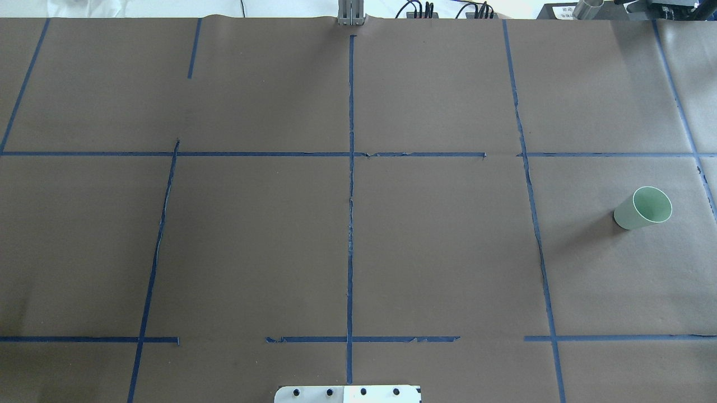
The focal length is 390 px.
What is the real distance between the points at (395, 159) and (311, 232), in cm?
25.7
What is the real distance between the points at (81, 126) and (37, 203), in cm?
19.9
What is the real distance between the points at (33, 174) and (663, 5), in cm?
175.4
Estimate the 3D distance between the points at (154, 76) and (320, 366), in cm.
80.1
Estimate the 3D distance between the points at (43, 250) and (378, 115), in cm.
78.4
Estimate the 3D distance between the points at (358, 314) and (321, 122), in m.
0.451
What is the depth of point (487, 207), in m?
0.857
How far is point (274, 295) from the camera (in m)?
0.788
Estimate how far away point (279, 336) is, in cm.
75.9
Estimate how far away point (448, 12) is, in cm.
119.5
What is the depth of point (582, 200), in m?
0.862
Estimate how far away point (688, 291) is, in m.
0.795
